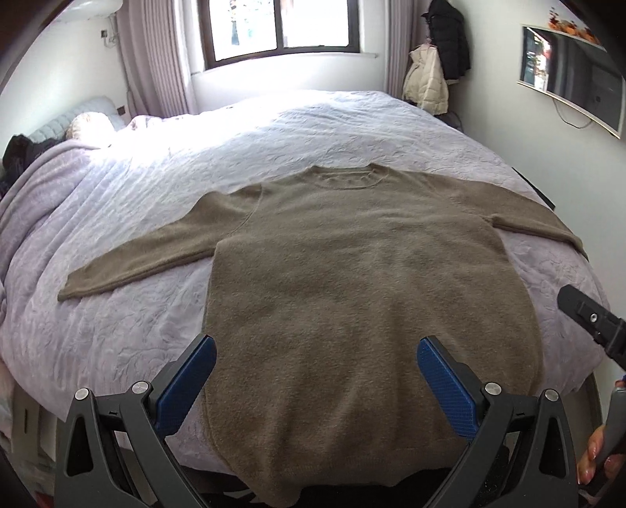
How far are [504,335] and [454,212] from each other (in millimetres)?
227

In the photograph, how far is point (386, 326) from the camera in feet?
0.73

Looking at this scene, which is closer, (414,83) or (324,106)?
(324,106)

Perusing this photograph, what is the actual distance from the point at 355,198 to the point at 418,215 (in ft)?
0.35

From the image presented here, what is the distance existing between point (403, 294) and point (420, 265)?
5.7 centimetres

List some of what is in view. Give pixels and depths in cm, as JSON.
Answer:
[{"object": "hem", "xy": [313, 470], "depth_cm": 14.9}, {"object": "olive-brown knitted sweater", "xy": [364, 297], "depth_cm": 25.0}, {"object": "lilac quilted bedspread", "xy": [128, 321], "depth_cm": 25.3}, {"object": "collar", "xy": [344, 178], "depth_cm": 44.3}]

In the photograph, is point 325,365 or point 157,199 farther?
point 157,199

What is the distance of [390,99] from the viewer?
1.00m

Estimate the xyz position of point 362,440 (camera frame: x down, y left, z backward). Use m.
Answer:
(0.142, -0.039, -0.157)

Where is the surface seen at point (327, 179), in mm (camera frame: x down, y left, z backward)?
(-168, -25, -443)

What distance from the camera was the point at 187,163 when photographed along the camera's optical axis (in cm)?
62.2

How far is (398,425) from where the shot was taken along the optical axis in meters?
0.17

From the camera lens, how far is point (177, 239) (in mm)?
370

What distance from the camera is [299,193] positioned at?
0.41 meters

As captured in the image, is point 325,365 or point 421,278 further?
point 421,278

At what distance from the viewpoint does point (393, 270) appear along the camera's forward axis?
271 millimetres

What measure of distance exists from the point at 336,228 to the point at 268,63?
199.3cm

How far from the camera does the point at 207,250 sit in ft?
1.08
